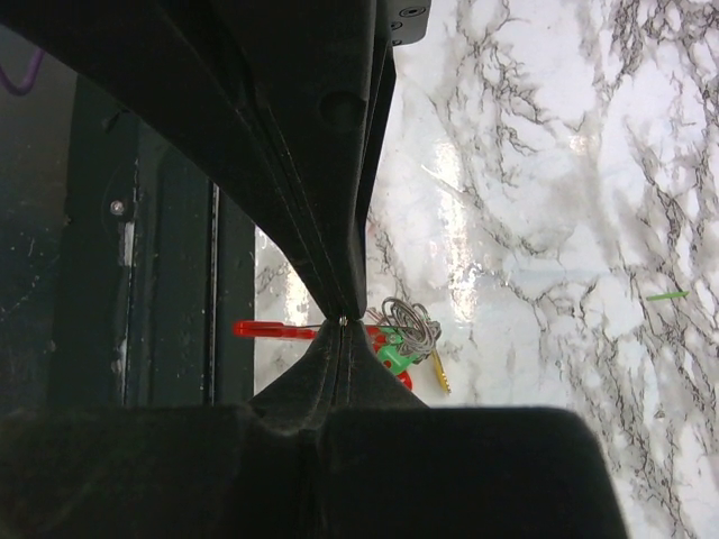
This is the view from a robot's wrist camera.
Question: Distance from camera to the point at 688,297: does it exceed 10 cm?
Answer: yes

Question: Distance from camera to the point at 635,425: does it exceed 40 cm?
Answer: no

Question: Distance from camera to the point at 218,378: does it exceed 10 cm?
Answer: yes

